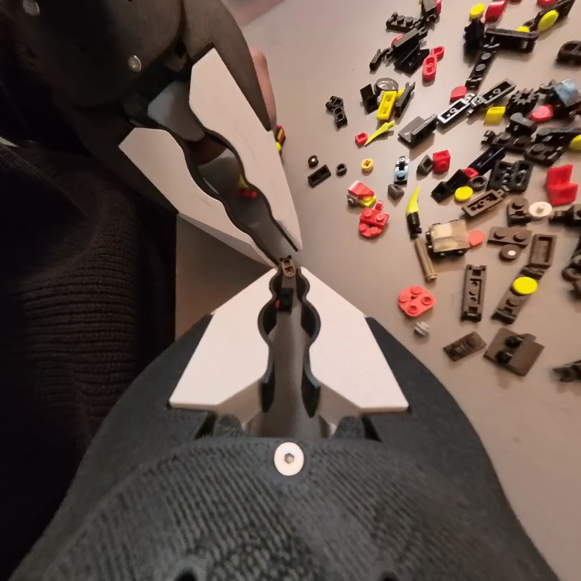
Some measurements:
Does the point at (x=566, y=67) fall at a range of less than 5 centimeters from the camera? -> No.
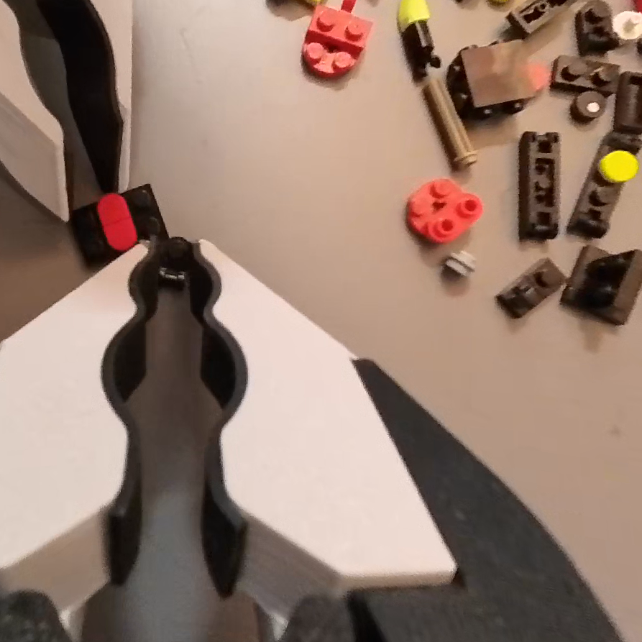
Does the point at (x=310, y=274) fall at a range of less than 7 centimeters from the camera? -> No.
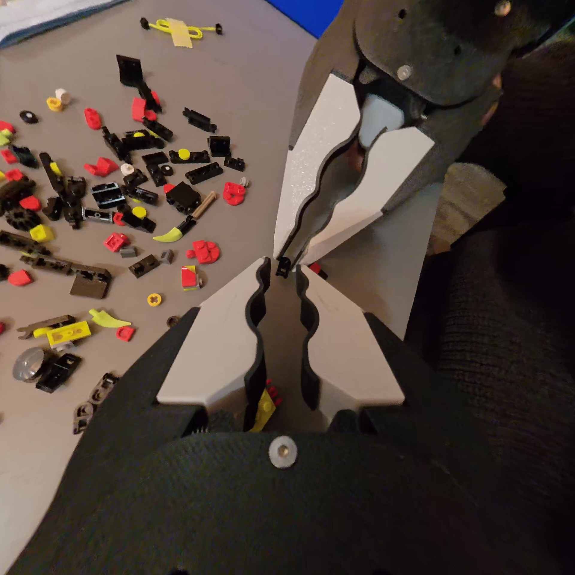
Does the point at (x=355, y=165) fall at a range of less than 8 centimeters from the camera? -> No.
